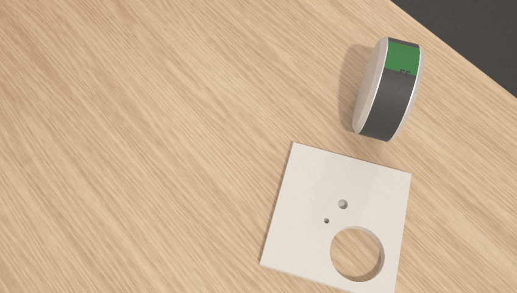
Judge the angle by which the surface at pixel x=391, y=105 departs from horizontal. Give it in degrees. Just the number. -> 47
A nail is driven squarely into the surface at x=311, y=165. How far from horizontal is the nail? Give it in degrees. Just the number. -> 90
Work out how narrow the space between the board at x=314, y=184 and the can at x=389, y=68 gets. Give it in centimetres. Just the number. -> 2.1
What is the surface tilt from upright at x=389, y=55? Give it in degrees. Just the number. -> 87
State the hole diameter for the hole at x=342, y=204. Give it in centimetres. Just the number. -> 0.8
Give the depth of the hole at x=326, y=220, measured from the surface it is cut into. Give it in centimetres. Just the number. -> 0.6
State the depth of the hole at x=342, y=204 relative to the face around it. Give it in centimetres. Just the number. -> 0.7
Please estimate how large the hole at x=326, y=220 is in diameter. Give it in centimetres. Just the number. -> 0.5
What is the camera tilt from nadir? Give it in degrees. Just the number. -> 23
